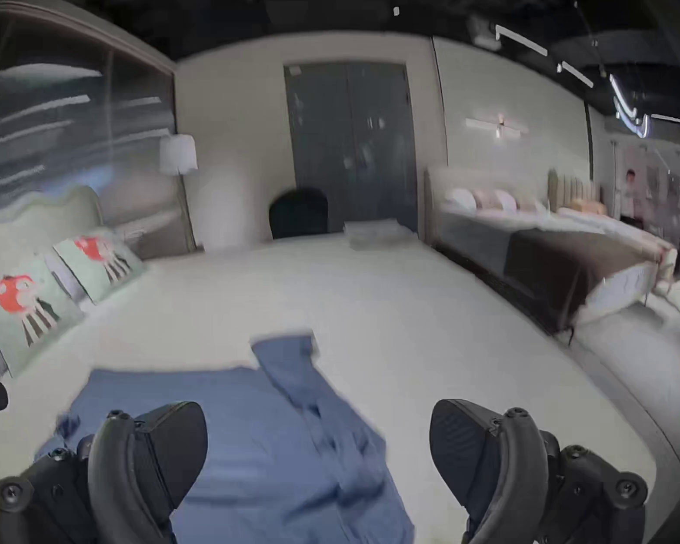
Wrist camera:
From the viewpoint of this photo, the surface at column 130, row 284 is 2.9 feet away.
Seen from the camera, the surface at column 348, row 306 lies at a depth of 1.9 feet.
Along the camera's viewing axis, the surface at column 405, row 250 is 3.3 feet out.
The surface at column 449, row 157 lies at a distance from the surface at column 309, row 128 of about 5.6 feet.
